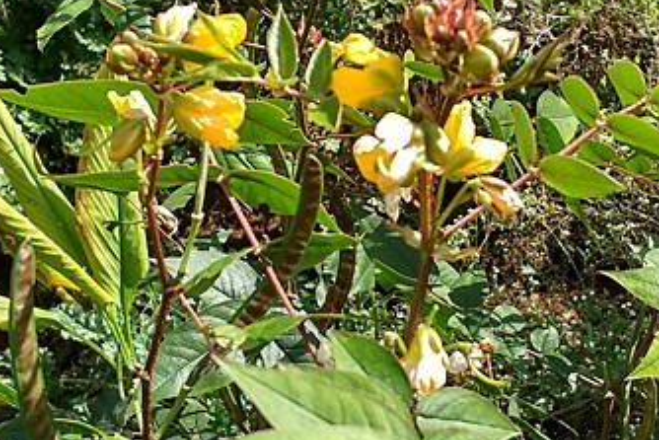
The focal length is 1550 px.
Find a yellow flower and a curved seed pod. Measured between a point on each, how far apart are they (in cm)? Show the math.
Yellow flower: at (391, 156), depth ~ 50.5 cm
Curved seed pod: at (42, 415), depth ~ 52.9 cm
Gap in the image plane ~ 14.8 cm
Depth gap = 52.9 - 50.5 = 2.4 cm
Straight-line distance = sqrt(gap in the image plane**2 + depth gap**2) = sqrt(14.8**2 + 2.4**2) = 15.0 cm
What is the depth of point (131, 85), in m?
0.553
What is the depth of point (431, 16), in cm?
51.5
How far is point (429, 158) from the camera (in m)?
0.507
